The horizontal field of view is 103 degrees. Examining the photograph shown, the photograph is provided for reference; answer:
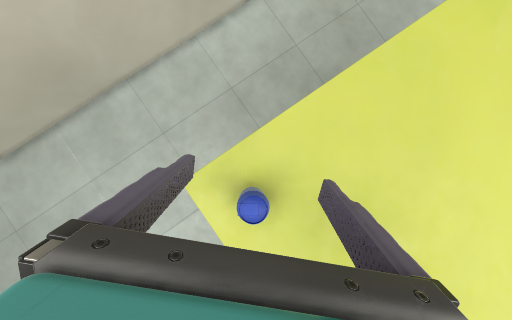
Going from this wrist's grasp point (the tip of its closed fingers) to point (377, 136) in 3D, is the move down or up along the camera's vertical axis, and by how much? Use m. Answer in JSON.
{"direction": "up", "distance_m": 0.057}

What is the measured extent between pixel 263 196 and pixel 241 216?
0.034 meters

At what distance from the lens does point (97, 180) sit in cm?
102.2

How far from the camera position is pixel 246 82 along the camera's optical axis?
3.534ft

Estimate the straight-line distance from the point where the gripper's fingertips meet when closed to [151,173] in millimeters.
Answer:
99

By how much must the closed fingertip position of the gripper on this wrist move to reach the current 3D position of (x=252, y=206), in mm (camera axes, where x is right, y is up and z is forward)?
(-6, -35, 26)

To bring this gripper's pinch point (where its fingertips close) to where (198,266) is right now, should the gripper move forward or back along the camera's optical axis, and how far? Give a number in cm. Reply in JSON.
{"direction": "back", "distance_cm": 14.3}

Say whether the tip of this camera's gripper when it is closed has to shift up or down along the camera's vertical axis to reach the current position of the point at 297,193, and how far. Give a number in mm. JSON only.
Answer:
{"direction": "down", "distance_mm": 35}

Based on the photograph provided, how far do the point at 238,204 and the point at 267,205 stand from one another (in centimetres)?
3.4

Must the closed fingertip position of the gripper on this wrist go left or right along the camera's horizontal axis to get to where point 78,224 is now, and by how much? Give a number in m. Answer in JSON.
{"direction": "left", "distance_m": 0.075}

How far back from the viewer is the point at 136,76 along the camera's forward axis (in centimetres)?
105.8

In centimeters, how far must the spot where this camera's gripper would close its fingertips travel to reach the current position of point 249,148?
12.4

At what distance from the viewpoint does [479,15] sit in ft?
1.157

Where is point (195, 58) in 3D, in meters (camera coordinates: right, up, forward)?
(-0.316, 0.530, 1.074)

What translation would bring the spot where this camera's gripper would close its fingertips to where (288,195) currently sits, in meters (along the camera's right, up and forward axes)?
(0.049, -0.038, 0.117)

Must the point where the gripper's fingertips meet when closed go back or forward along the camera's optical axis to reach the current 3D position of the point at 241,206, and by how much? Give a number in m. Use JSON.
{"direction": "forward", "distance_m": 0.026}

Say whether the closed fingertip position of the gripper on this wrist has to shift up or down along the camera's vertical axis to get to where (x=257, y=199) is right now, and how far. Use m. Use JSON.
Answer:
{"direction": "down", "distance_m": 0.027}

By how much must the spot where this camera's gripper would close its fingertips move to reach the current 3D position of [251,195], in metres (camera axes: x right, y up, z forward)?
(-0.007, -0.022, 0.025)

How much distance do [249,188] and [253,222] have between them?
59 millimetres

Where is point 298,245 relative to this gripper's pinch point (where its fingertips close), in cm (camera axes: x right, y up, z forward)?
(6.4, -11.5, 11.3)
